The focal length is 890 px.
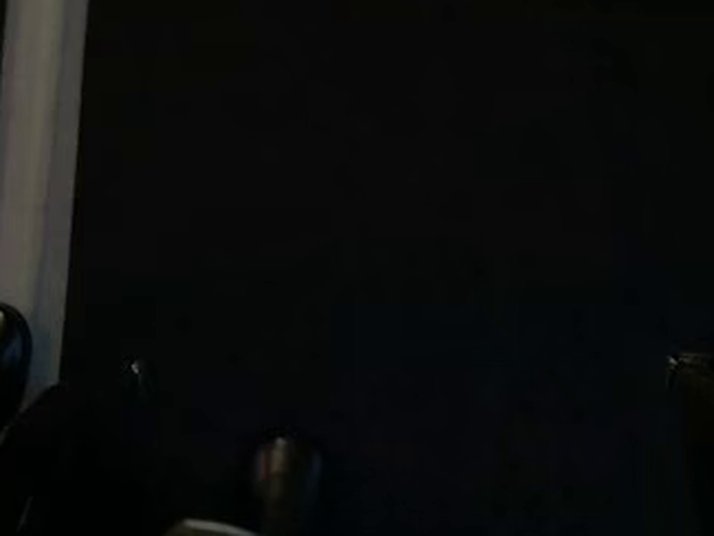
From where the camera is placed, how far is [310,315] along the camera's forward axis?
25.92 inches

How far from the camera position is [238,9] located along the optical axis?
665mm

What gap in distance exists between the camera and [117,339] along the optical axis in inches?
25.70

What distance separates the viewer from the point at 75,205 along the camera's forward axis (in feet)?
2.151

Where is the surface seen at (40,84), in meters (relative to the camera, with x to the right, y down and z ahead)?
(-0.238, -0.138, 0.658)

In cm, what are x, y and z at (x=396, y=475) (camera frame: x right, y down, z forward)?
(2.8, 15.3, 65.9)

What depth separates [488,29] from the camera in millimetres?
673

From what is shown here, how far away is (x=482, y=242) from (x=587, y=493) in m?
0.202

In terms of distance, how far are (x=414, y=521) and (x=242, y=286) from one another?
0.215 metres

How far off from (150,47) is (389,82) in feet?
0.598

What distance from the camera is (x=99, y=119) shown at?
65.9cm

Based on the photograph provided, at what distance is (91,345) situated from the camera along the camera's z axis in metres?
0.651

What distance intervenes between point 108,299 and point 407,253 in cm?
22.4

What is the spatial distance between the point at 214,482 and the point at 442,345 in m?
0.196

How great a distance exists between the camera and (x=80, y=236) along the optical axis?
655mm

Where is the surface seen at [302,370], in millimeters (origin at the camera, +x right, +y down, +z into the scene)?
(-41, 75, 657)

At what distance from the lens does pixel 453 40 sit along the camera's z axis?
2.201 ft

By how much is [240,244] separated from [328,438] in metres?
0.157
